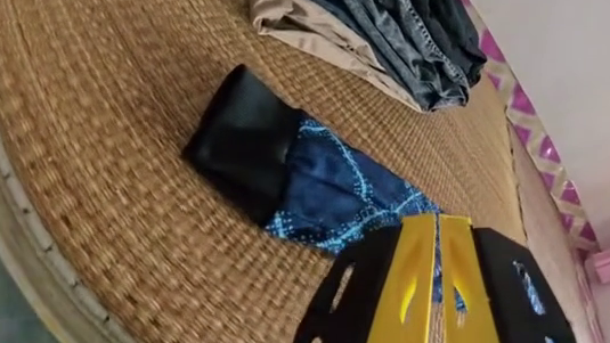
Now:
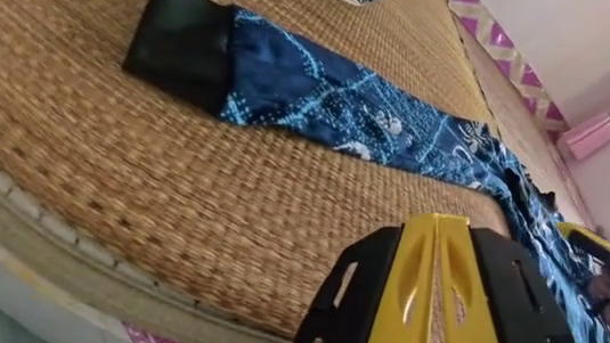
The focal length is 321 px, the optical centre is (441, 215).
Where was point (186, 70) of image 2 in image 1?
[241, 178]
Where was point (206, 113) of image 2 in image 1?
[252, 221]
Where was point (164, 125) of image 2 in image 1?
[210, 227]
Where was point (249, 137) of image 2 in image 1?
[286, 251]
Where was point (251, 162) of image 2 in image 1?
[283, 278]
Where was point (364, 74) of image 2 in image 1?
[409, 194]
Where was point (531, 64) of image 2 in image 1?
[574, 181]
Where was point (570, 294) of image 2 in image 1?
out of view
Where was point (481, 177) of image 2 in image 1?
hidden
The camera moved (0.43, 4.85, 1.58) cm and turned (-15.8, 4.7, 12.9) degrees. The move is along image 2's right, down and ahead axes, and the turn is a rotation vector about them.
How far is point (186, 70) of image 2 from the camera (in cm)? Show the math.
Same point in image 1: (241, 178)
Lens distortion: too large to triangulate
Estimated depth ≈ 14.9 cm
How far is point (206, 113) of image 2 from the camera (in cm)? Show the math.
Same point in image 1: (252, 221)
Lens distortion: too large to triangulate
Estimated depth ≈ 17.4 cm
